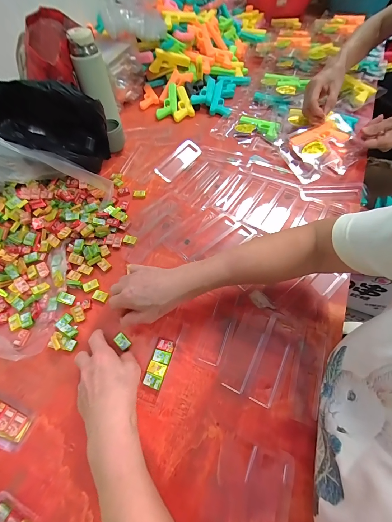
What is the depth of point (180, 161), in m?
0.584
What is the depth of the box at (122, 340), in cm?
38.6
